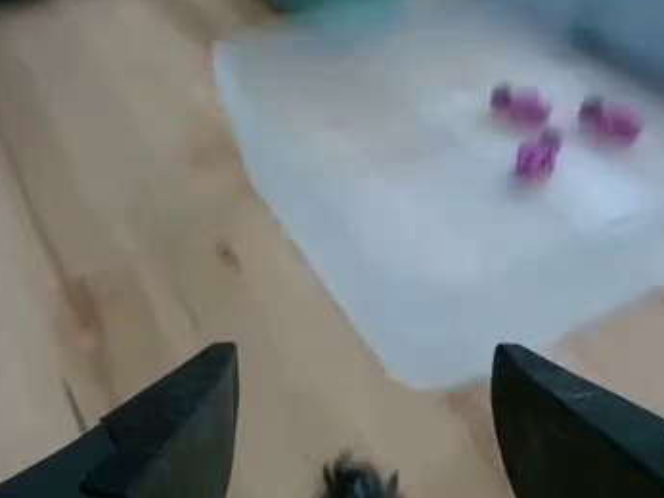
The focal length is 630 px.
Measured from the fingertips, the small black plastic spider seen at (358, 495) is 0.11 metres away.
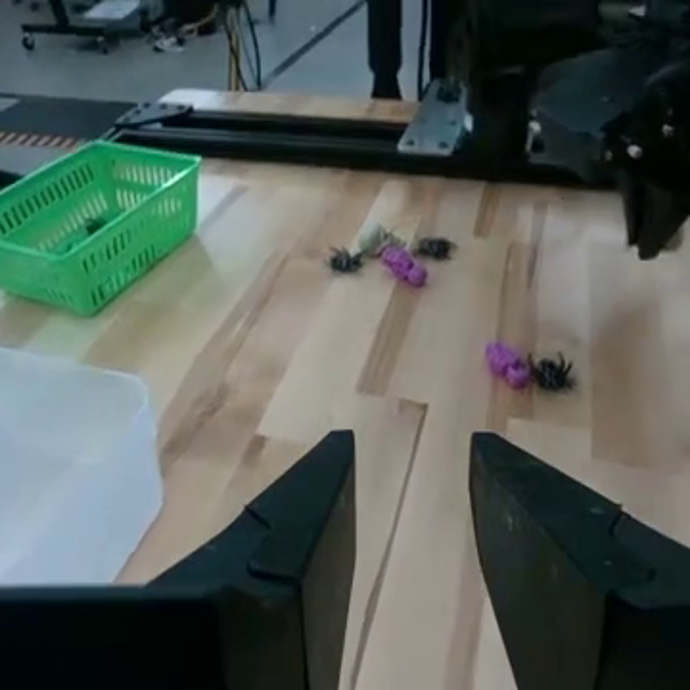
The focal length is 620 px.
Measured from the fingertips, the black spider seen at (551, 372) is 0.27 metres away.
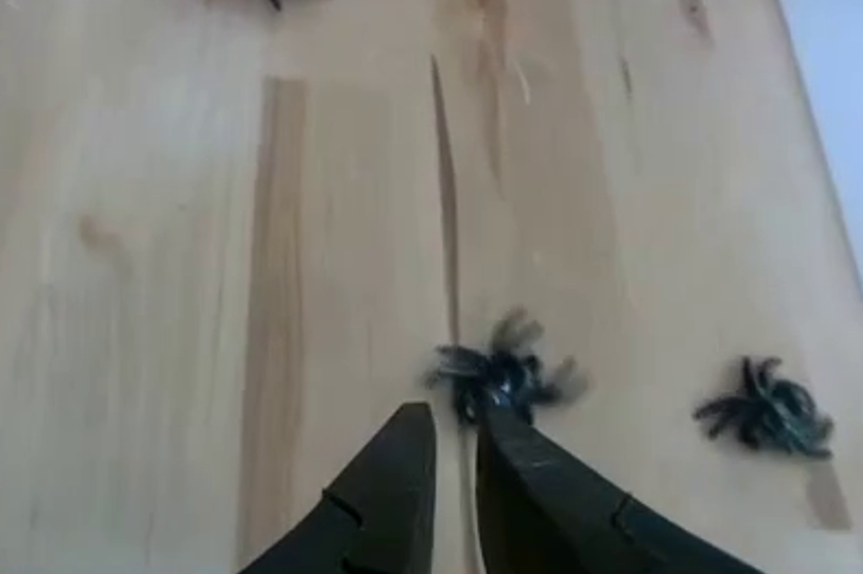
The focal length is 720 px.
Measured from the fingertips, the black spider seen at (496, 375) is 0.05 metres away.
